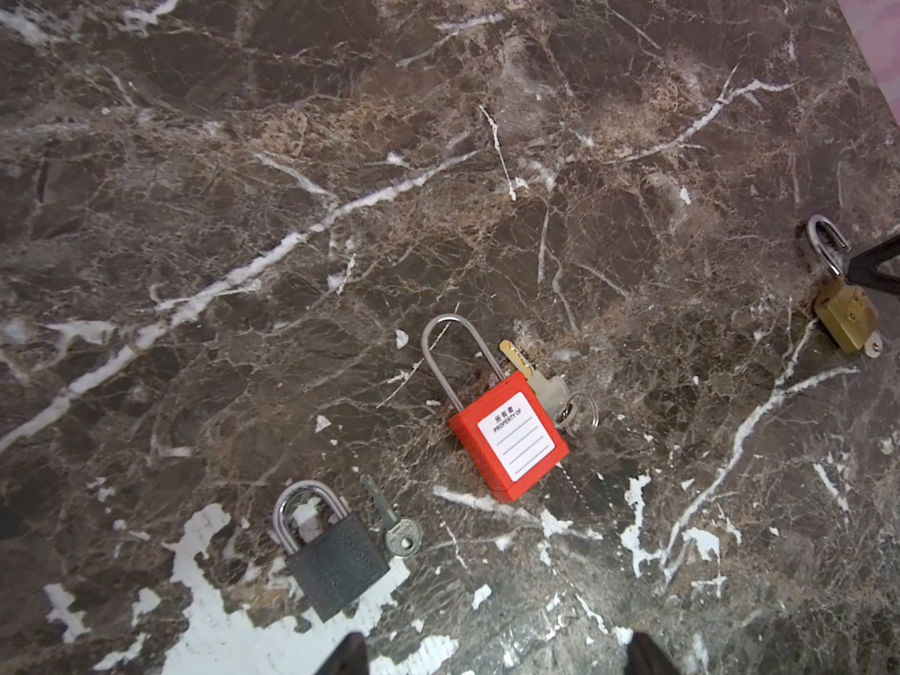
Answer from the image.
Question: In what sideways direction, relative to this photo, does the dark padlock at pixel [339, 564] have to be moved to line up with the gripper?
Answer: right

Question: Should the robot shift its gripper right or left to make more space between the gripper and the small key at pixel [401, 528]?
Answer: right

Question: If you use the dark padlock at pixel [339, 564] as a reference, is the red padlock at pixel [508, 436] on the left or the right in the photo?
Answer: right

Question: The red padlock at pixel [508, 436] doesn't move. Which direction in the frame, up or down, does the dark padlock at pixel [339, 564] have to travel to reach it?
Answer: up

